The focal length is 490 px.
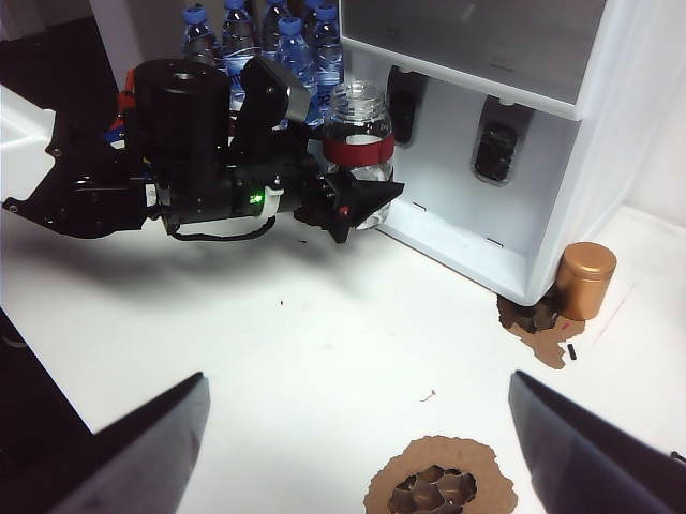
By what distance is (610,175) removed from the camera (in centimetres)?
48.1

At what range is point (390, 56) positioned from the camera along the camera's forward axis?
44.1 centimetres

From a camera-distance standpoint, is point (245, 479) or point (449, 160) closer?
point (245, 479)

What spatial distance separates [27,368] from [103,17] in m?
1.546

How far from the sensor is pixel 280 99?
34.7cm

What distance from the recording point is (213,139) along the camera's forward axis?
346mm

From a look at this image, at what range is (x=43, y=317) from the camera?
517 millimetres

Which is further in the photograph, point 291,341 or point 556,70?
point 291,341

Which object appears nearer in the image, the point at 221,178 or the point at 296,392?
the point at 221,178

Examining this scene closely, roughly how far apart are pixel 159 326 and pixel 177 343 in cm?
3.3

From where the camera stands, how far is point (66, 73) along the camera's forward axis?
9.754 feet

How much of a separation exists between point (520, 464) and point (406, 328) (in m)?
0.160

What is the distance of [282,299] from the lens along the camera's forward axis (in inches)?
20.71

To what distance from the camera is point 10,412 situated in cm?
116.5

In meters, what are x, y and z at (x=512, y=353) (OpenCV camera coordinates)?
(0.158, 0.094, 0.470)

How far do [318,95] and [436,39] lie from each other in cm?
41.5

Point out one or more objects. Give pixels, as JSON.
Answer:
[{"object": "dark red band", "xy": [355, 151]}]

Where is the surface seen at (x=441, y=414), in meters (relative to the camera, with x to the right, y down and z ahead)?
(0.080, 0.138, 0.424)
